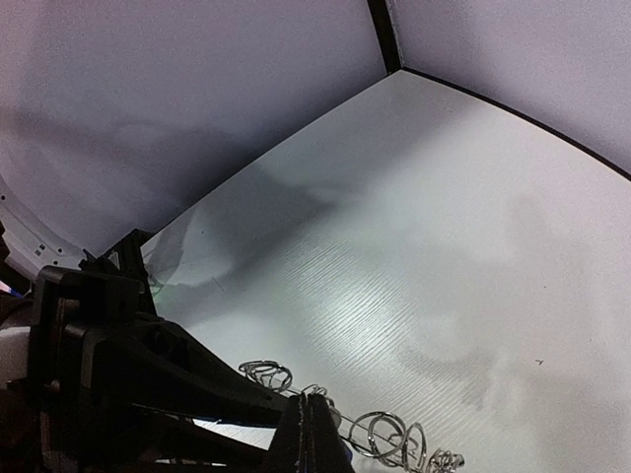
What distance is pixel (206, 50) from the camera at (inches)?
About 21.1 inches.
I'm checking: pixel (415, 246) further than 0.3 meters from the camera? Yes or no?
Yes.
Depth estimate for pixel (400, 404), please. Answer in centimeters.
About 31.6 centimeters.
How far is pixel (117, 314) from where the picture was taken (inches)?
About 4.9 inches.
